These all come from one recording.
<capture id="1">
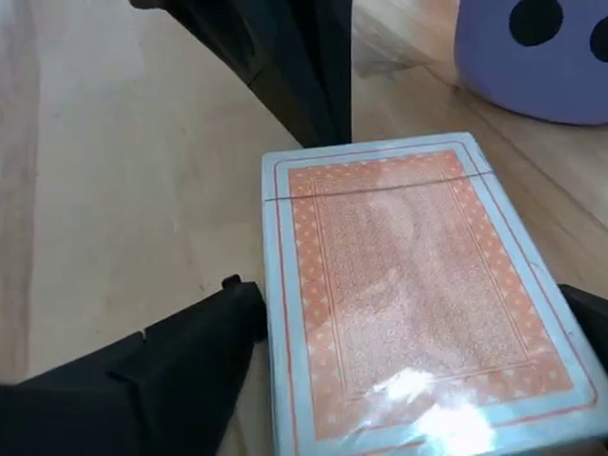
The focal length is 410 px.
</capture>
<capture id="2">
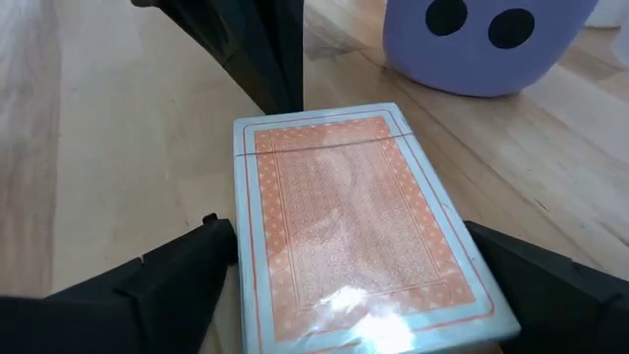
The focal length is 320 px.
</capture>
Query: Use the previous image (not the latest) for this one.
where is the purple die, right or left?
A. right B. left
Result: A
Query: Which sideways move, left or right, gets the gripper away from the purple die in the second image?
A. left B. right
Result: A
